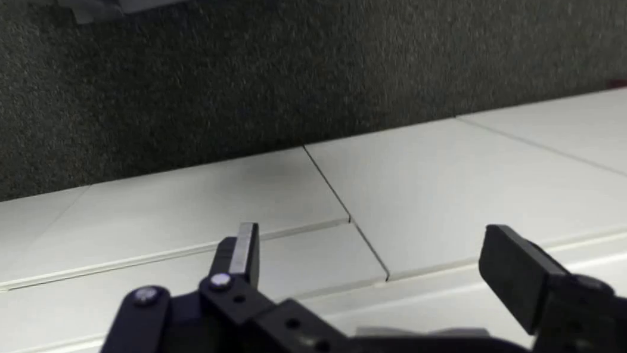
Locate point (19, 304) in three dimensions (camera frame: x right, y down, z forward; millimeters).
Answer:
(-465, 202, 670)

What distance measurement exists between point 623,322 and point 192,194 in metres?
1.099

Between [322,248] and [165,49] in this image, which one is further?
[165,49]

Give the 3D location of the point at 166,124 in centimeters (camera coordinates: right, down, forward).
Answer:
(-48.0, -17.0, 141.5)

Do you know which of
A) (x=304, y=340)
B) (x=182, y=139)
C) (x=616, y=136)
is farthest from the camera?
(x=182, y=139)

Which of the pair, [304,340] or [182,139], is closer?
[304,340]

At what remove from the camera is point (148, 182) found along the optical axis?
131.5 centimetres

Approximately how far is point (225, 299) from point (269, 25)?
1.333 metres

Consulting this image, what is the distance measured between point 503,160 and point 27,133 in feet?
4.630

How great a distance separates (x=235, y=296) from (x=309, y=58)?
133.0 centimetres

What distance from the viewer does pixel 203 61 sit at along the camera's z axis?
1362mm

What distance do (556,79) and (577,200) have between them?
864 mm

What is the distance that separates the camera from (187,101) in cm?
139.6

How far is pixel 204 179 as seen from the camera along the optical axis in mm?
1265

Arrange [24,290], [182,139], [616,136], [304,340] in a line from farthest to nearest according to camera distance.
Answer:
1. [182,139]
2. [616,136]
3. [24,290]
4. [304,340]

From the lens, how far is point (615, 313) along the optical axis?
0.117 m

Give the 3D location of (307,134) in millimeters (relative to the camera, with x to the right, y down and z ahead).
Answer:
(-20, -140, 1460)

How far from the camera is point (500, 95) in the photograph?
1.443 metres

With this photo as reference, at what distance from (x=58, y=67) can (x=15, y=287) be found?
83.0cm

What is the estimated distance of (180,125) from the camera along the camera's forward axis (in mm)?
1420

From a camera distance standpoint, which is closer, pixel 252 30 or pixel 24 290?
pixel 24 290

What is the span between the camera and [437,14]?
4.414ft

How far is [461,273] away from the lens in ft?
1.997
